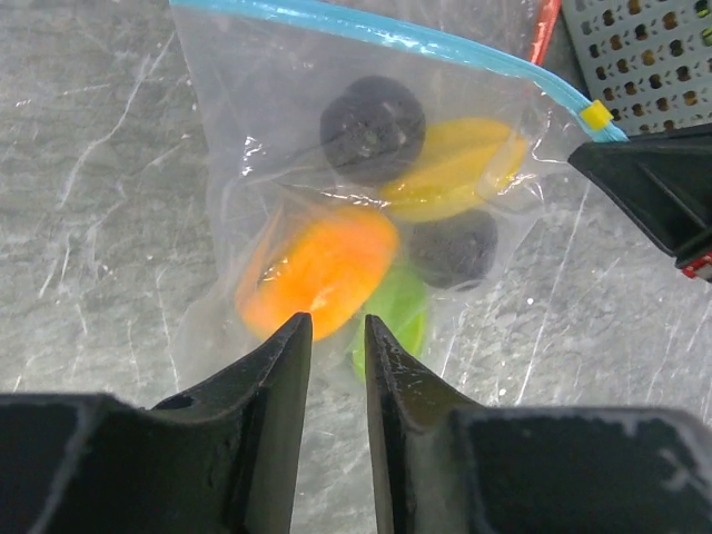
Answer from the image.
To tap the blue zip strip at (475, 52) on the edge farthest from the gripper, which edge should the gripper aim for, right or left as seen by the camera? right
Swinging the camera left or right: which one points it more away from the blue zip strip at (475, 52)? left
